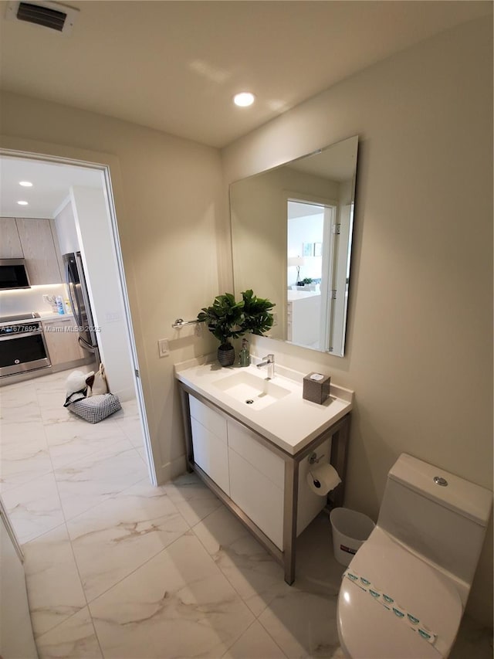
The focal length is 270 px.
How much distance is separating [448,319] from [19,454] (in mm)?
3456

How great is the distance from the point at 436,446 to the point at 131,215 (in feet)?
6.69

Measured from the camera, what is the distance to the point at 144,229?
66.9 inches

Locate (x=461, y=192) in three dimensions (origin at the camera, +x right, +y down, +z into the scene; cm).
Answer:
(81, -52, 101)

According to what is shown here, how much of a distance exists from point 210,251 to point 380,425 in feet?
5.26

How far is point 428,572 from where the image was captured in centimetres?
109

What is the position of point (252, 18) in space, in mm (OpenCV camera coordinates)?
(19, -1031, 887)

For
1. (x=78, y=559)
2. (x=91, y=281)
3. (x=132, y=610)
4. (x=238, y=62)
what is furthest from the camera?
(x=91, y=281)

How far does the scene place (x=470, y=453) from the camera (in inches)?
44.6

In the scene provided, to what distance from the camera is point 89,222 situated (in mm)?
2914

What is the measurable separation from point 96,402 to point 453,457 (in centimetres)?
314

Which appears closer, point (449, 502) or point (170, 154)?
point (449, 502)

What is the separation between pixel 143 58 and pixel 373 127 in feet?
3.28

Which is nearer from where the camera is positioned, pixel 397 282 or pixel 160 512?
pixel 397 282

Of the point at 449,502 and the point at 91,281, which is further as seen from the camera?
the point at 91,281

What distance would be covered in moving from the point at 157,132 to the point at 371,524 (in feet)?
8.66

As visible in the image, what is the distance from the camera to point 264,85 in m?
1.26

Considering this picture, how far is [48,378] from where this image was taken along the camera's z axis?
4188 millimetres

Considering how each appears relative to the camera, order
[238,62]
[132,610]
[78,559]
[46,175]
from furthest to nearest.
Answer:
[46,175], [78,559], [132,610], [238,62]

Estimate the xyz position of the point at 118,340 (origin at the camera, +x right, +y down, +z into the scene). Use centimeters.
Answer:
(-155, 13, 323)

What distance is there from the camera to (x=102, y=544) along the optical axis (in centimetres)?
165

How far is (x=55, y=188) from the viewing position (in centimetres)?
292

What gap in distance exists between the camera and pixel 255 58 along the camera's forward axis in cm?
108
